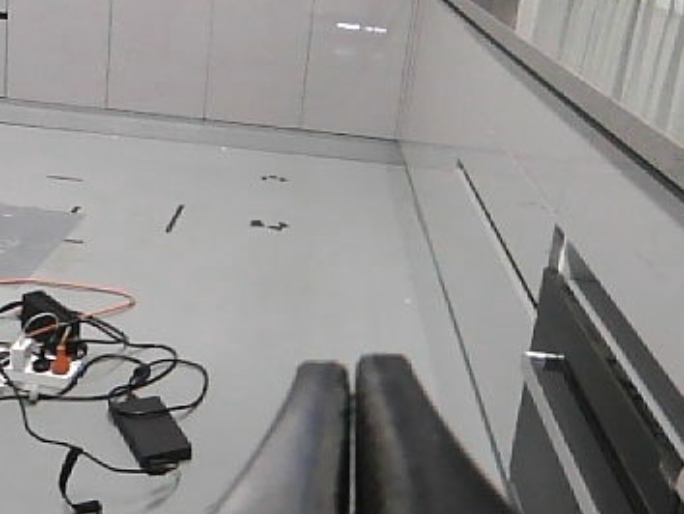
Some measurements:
> Camera distance of pixel 188,130?
3.86 m from the camera.
> Which is the far one, pixel 227,186 or pixel 178,416?
The farther one is pixel 227,186.
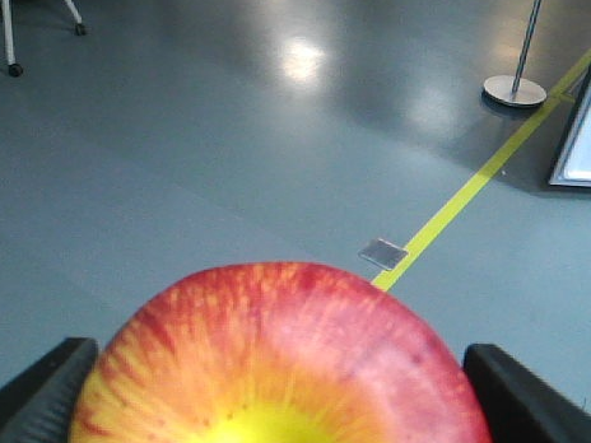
> Camera distance of pixel 184,210?
2.05 m from the camera.
> Which is the far one, pixel 55,252 or pixel 209,94?
The farther one is pixel 209,94.
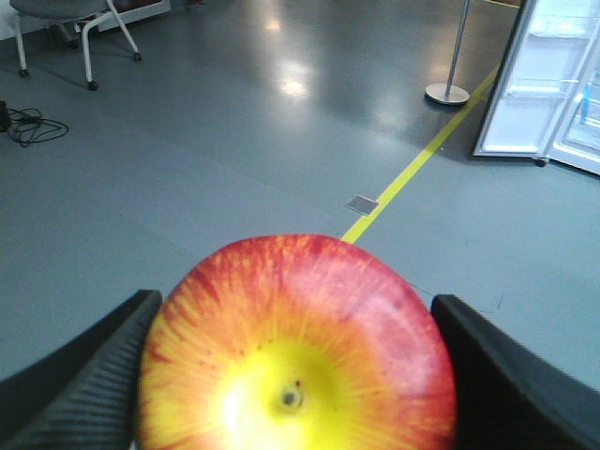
> Camera distance of pixel 16,303?
1.56 m from the camera.
> Which is the far one, pixel 107,257 or pixel 472,166?
The farther one is pixel 472,166.
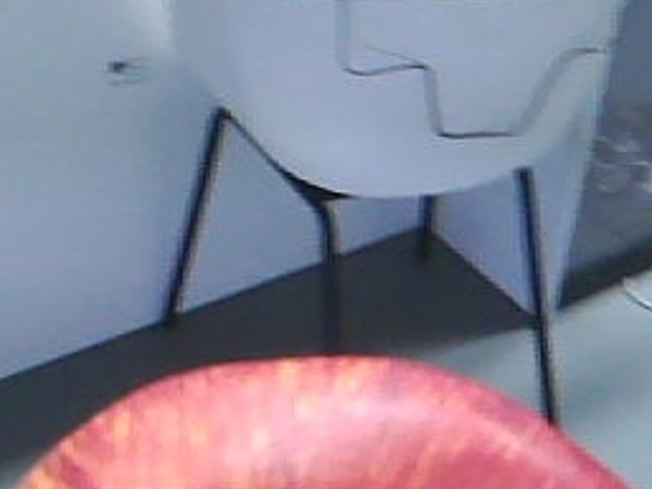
> Camera distance of pixel 620,437?
1.84 m from the camera.
> Which is the far one, pixel 272,79 or pixel 191,183?
The farther one is pixel 191,183.
